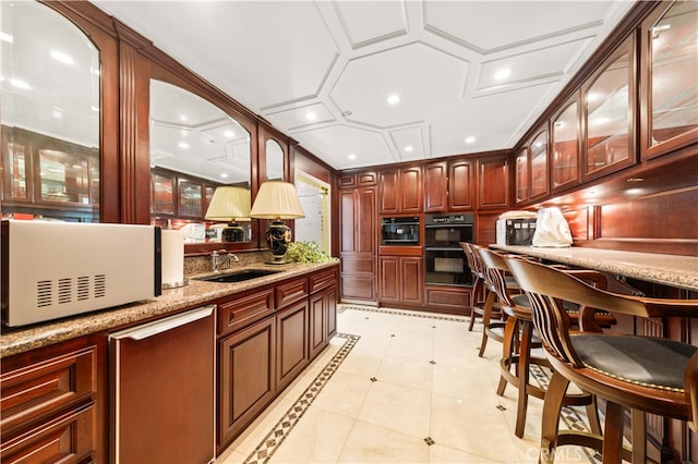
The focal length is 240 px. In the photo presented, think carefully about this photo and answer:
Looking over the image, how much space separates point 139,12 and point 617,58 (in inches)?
108

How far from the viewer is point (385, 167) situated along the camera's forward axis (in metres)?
3.88

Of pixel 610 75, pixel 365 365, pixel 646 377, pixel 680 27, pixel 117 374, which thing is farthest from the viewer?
pixel 365 365

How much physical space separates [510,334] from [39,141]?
111 inches

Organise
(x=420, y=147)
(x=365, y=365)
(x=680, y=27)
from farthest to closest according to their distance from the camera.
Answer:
1. (x=420, y=147)
2. (x=365, y=365)
3. (x=680, y=27)

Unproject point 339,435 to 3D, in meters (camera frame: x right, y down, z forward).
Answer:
(-0.05, 1.19, 1.40)

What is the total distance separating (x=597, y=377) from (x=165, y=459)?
1566mm

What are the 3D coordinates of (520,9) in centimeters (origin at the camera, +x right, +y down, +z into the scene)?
(91, -118, 126)

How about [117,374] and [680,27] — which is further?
[680,27]

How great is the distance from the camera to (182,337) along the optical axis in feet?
3.38

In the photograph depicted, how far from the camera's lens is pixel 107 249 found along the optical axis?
85 centimetres

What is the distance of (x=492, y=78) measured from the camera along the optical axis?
71.4 inches

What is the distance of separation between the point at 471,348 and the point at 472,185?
7.20 feet

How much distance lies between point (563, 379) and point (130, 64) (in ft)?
8.98

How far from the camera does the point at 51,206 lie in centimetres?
114

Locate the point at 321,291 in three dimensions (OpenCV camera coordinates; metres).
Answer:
(-0.26, 0.56, 2.24)

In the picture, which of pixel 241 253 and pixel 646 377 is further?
pixel 241 253

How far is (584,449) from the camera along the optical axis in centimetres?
131

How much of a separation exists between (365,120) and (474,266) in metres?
1.90

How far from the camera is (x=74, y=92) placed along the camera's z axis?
122 centimetres

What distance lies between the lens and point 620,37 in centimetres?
139

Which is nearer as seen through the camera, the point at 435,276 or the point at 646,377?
the point at 646,377

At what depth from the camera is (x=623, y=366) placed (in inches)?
28.1
